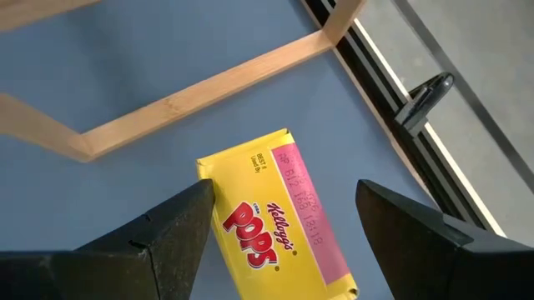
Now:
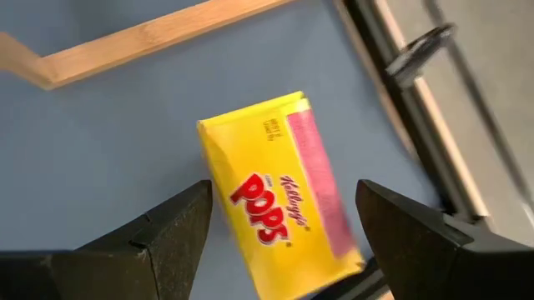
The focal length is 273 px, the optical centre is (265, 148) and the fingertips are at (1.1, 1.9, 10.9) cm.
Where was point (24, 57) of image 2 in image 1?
[64, 135]
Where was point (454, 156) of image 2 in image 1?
[470, 194]
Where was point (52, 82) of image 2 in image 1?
[90, 156]
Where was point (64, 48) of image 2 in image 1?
[99, 124]
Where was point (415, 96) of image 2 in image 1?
[425, 142]
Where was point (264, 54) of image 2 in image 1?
[274, 114]
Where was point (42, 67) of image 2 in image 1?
[80, 143]
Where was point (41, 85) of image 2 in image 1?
[79, 159]
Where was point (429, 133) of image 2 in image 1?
[444, 177]
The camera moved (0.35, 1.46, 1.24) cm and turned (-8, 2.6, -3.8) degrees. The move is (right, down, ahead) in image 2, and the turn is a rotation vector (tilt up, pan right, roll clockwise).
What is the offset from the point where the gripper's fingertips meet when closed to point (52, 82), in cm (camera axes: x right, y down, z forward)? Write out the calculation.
Same point in image 1: (90, 156)
Lens distortion: small
With the camera's turn undone = (90, 156) rotated by (8, -2.6, 3.8) degrees = (71, 105)
Parallax in y = 105 − 82 = 23 px
Pixels from centre = 105 − 148 = -43 px
Depth = (focal length × move down − pixels from centre × move ahead) ÷ parallax = (273 × 1.46 − (-43) × 1.24) ÷ 23 = (398.58 − (-53.32)) ÷ 23 = 451.9 ÷ 23 = 19.6 cm
Right of the camera = (x − centre x) × depth ÷ focal length = (52 − 265) × 19.6 ÷ 273 = -15.3 cm
Down from the camera = (y − centre y) × depth ÷ focal length = (82 − 148) × 19.6 ÷ 273 = -4.7 cm
From the fingertips = (right, down, depth) − fingertips = (-15.3, -4.7, 19.6) − (1.1, 1.9, 10.9) = (-16.4, -6.6, 8.7) cm
Between the fingers? no
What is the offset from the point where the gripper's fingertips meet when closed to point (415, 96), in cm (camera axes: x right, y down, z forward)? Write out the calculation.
Same point in image 1: (425, 142)
Lens distortion: small
With the camera's turn undone = (425, 142) rotated by (8, -2.6, 3.8) degrees = (412, 114)
Parallax in y = 114 − 96 = 18 px
Pixels from centre = 114 − 148 = -34 px
Depth = (focal length × move down − pixels from centre × move ahead) ÷ parallax = (273 × 1.46 − (-34) × 1.24) ÷ 18 = (398.58 − (-42.16)) ÷ 18 = 440.74 ÷ 18 = 24.5 cm
Right of the camera ≈ 13.6 cm
Down from the camera ≈ -4.8 cm
From the fingertips = (right, down, depth) − fingertips = (13.6, -4.8, 24.5) − (1.1, 1.9, 10.9) = (12.5, -6.7, 13.6) cm
Between the fingers? no
